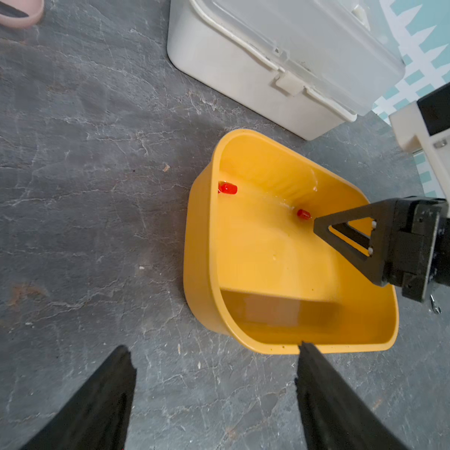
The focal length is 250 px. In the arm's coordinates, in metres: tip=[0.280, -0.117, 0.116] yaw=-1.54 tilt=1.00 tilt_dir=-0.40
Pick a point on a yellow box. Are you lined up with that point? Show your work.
Yellow box: pixel (273, 289)
Spot straight below the gripper: (128, 348)
Error right in the picture ≈ 0.144 m
Error up in the picture ≈ 0.048 m
Picture right, in the arm's axes = (cos(yaw), sin(yaw)) = (cos(-1.54), sin(-1.54)) = (0.031, -1.000)
Picture up, in the arm's axes = (-sin(yaw), cos(yaw)) = (1.000, 0.031)
Move = error right × picture right + error up × picture up = 0.144 × (0.031, -1.000) + 0.048 × (1.000, 0.031) = (0.052, -0.143) m
Target = tip + move = (0.280, -0.117) + (0.052, -0.143) = (0.332, -0.260) m
Length of the move = √(0.052² + (-0.143)²) = 0.152 m
Lined up (within 0.02 m)? 0.152 ≥ 0.02, so no
